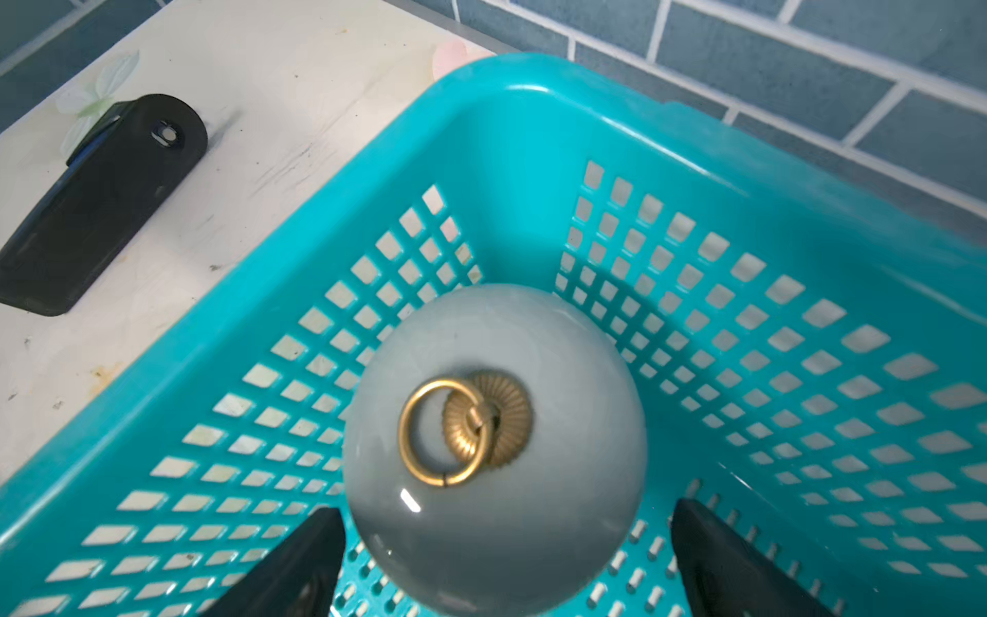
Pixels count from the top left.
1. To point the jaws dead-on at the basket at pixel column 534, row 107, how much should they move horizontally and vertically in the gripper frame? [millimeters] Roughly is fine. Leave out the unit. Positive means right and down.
(+11, -94)
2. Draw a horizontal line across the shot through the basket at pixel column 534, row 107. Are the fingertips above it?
nope
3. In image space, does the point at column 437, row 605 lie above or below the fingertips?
below
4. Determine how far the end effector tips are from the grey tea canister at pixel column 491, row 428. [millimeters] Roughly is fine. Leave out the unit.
32
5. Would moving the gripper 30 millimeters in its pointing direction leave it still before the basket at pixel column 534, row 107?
yep
